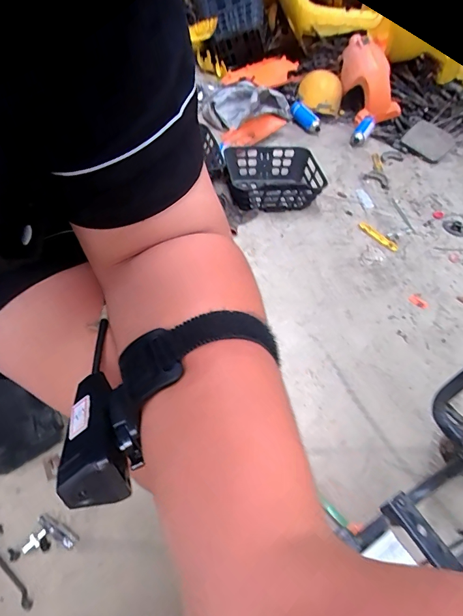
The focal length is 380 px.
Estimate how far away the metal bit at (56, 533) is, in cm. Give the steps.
Edge pixels: (40, 516), (75, 545)
Physical span ≈ 7.8 cm
Span in the image = √((75 - 40)² + (545 - 516)²) = 45 px
Depth = focal length × physical span / span in the image = 380 × 7.8 / 45 = 65.9 cm
